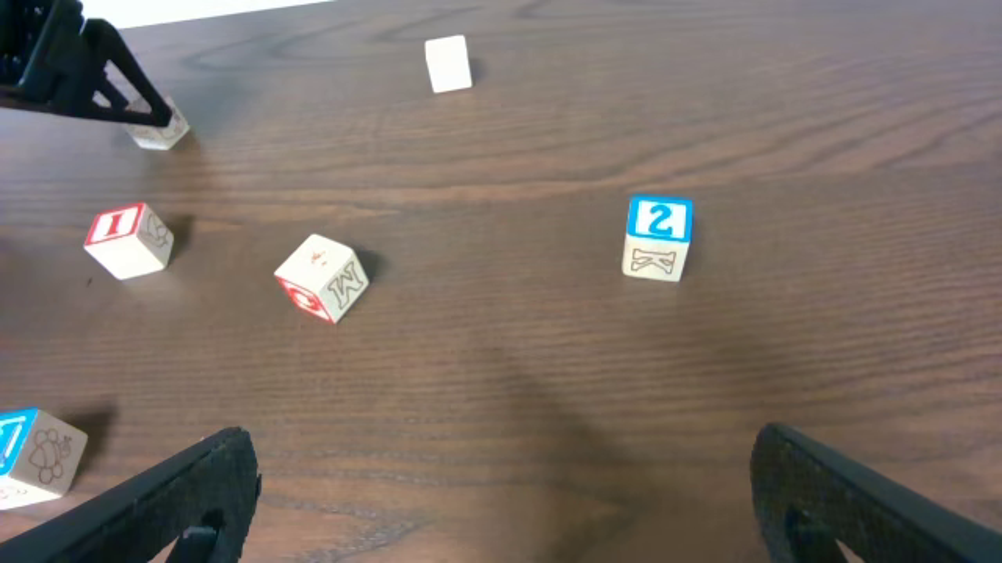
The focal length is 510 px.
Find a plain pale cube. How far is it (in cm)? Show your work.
Pixel: (446, 55)
Edges: (444, 38), (452, 90)
Span in pixels = sqrt((452 - 444)**2 + (90 - 38)**2) = 53 px
Real span ~ 3.9 cm
Distance = focal length * real span / span in pixels = 510 * 3.9 / 53 = 37.5 cm
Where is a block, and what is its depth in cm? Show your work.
Pixel: (321, 274)
Edges: (294, 250), (352, 303)
Span in pixels = sqrt((352 - 294)**2 + (303 - 250)**2) = 79 px
Real span ~ 4.0 cm
Distance = focal length * real span / span in pixels = 510 * 4.0 / 79 = 25.8 cm
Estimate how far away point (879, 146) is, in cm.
30.4
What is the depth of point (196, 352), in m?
0.268
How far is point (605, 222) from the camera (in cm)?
29.1
